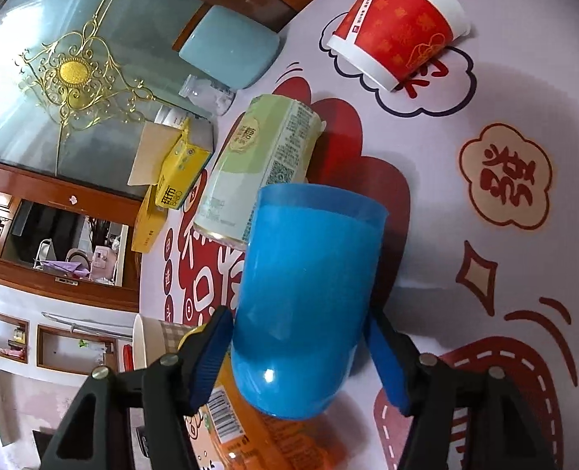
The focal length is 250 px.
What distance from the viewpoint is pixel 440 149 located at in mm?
113

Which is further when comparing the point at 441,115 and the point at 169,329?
the point at 169,329

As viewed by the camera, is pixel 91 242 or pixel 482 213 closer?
pixel 482 213

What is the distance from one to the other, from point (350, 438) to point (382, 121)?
0.651 ft

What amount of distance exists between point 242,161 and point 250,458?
16.8cm

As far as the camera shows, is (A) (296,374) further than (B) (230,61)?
No

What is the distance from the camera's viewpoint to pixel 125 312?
121.9cm

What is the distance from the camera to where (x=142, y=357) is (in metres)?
0.188

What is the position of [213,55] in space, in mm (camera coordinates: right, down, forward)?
(-105, -245, 269)

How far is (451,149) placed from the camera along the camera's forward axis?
108 mm

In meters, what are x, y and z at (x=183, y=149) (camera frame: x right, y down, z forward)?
(-0.156, -0.126, 0.334)

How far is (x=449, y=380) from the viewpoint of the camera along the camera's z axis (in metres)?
0.059

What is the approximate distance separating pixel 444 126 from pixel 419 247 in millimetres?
71

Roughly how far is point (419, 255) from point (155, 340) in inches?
7.35

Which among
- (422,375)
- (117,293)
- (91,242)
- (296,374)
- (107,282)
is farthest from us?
(91,242)

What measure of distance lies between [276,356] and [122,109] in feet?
1.904

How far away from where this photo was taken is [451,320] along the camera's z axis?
0.093 metres

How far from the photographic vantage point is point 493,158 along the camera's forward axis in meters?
0.089

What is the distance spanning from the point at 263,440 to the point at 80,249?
1988mm

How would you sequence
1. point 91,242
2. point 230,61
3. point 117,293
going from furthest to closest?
point 91,242, point 117,293, point 230,61

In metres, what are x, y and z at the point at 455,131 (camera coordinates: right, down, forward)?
(0.089, -0.057, 0.107)

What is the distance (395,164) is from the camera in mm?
133

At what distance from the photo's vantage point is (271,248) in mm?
99
